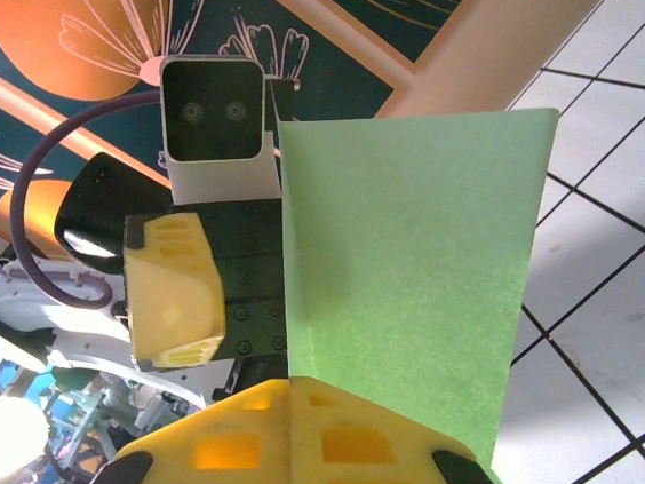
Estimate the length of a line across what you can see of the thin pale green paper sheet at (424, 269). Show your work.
Actual size ≈ 6.4 cm
Edges: (283, 243), (523, 288)
Size in the image = √((523 - 283)² + (288 - 243)²) = 244 px
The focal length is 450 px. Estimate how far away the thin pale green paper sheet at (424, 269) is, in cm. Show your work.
Distance from the camera = focal length · actual size / size in the image = 450 · 6.4 / 244 = 11.8 cm
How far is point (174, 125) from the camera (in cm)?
18.6
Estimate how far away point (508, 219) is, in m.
0.115
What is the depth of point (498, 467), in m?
0.323
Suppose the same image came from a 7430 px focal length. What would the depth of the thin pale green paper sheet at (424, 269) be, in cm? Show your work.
Distance from the camera = focal length · actual size / size in the image = 7430 · 6.4 / 244 = 194.9 cm
